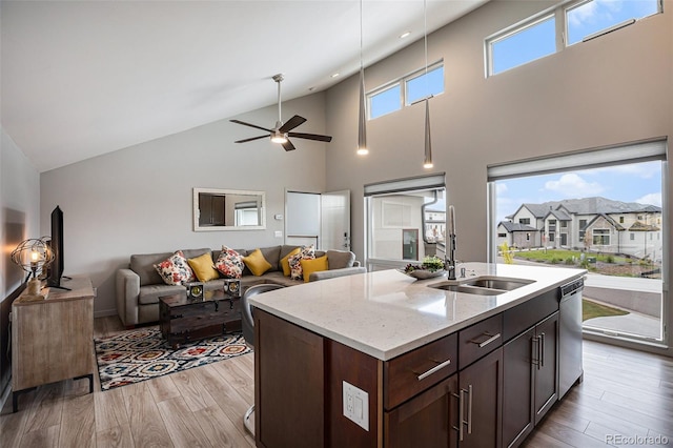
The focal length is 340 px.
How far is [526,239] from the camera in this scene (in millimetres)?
4387

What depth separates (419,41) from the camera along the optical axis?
17.4 ft

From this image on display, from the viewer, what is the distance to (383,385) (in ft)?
3.60

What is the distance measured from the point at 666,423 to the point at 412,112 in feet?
15.0

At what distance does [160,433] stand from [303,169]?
536 centimetres

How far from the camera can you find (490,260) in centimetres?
451

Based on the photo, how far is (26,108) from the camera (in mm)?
2221

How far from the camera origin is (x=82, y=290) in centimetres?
278

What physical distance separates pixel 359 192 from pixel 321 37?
10.5 ft

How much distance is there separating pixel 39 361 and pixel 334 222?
16.3 feet

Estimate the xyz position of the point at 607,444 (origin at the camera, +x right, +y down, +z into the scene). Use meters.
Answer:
(1.59, 1.29, 1.98)

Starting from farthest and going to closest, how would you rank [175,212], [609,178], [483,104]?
1. [175,212]
2. [483,104]
3. [609,178]

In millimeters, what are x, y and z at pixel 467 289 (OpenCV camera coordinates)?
(855, 429, 2203)

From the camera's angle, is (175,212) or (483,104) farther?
(175,212)

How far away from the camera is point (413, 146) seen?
5395 mm

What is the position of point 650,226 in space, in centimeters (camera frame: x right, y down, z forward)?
(319, 3, 343)

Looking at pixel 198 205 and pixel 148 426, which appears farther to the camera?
pixel 198 205

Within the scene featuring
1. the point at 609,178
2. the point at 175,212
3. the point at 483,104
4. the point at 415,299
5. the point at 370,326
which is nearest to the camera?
the point at 370,326

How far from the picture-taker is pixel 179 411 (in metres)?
2.33

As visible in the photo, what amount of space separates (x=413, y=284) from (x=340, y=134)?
16.6ft

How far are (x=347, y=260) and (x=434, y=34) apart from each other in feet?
11.9

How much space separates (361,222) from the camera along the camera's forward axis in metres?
6.41

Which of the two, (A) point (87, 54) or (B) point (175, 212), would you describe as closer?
(A) point (87, 54)
